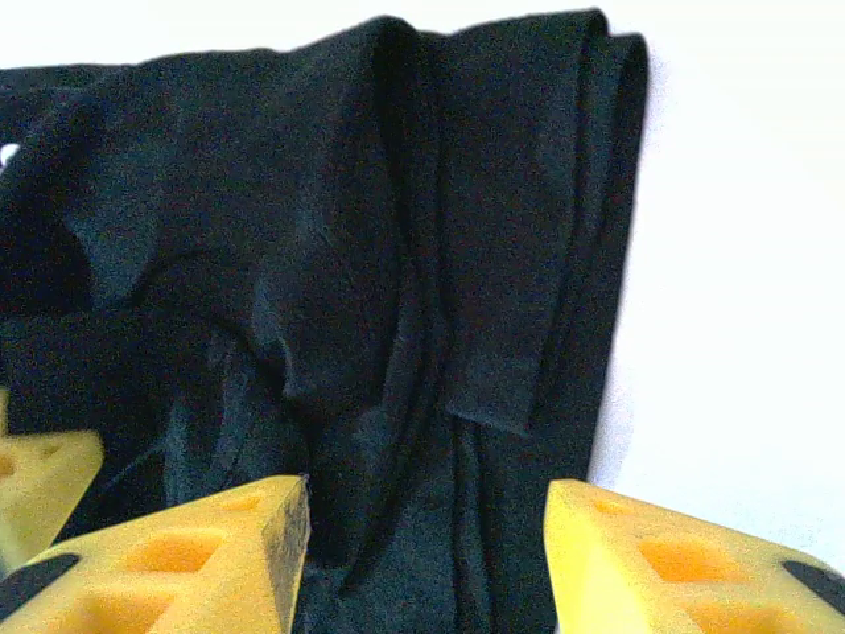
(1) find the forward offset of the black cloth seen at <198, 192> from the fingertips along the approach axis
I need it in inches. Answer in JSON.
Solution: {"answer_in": 4.2}
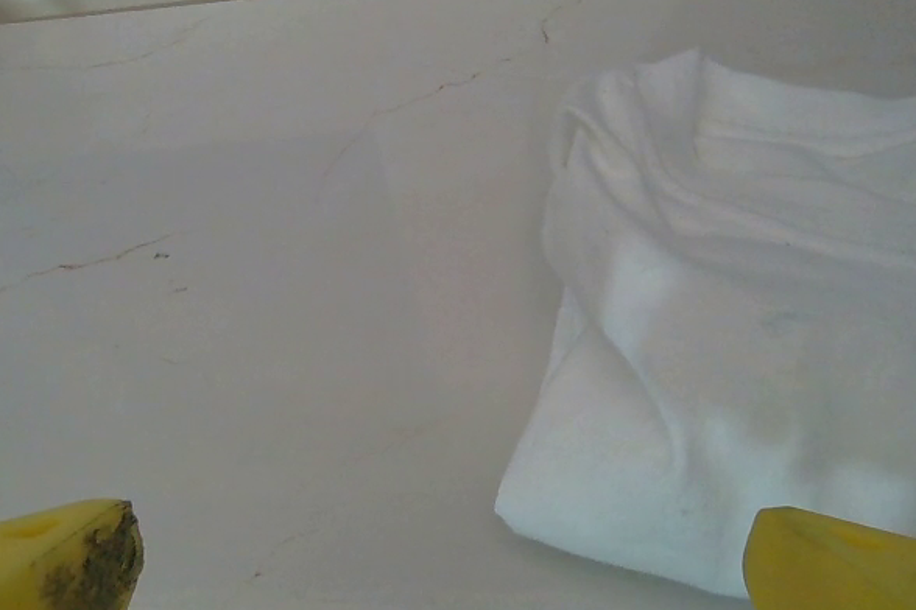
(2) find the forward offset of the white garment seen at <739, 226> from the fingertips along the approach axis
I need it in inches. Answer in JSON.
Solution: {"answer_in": 3.3}
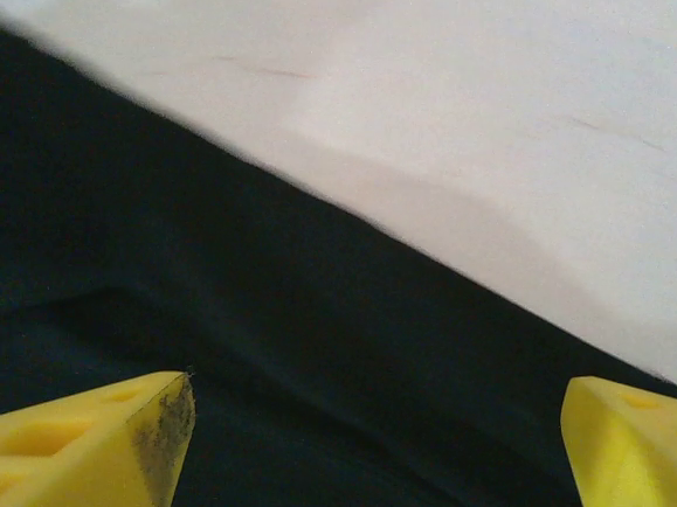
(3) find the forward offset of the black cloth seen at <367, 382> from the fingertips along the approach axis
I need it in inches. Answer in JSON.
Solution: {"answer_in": 4.1}
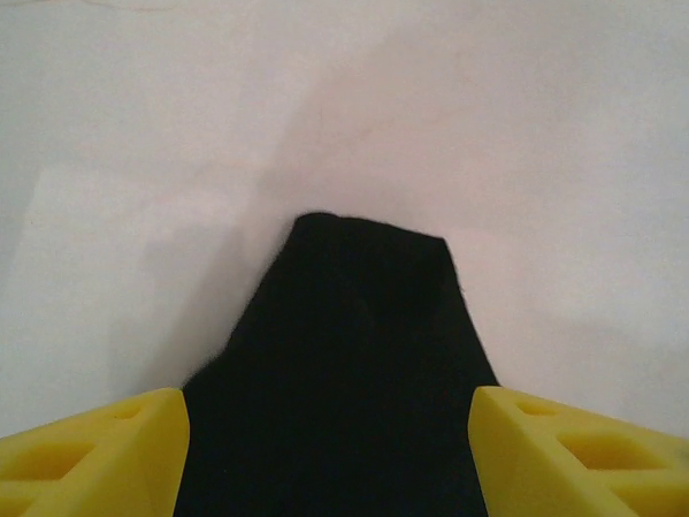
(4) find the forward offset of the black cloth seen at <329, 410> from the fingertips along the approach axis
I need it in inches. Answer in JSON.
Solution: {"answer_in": 1.6}
